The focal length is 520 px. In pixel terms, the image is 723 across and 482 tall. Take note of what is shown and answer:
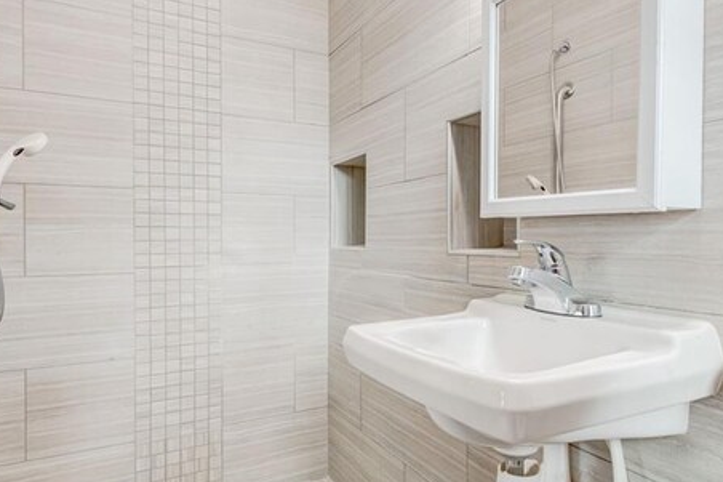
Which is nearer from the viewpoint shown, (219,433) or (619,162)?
(619,162)

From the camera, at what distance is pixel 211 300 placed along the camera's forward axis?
6.76 ft

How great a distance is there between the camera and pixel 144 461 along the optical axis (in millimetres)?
1944

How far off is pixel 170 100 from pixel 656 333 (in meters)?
1.82

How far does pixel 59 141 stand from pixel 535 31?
1.58 meters

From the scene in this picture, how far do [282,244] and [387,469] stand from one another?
0.98 m

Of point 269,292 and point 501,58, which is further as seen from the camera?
point 269,292

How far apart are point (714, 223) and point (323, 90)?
175 centimetres

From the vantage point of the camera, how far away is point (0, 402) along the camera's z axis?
1.76m

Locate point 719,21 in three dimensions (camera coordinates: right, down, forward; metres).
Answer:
(0.58, -0.35, 0.84)

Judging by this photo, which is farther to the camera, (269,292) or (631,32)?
(269,292)

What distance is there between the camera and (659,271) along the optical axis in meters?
0.92

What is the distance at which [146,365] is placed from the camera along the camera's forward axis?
6.41ft

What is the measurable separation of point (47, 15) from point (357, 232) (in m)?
1.34

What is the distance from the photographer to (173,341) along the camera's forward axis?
1995 mm

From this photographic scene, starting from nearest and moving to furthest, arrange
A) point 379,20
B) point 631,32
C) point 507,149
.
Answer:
point 631,32 < point 507,149 < point 379,20

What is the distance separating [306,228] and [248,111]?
518mm

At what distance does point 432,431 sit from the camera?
1546 millimetres

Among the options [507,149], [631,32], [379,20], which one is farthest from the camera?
[379,20]

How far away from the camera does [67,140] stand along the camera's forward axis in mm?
1867

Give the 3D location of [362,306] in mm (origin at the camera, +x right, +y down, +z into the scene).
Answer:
(5, 252, 1979)

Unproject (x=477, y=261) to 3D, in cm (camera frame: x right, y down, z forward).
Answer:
(31, 6, 140)

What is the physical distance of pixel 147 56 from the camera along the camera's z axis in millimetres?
1991
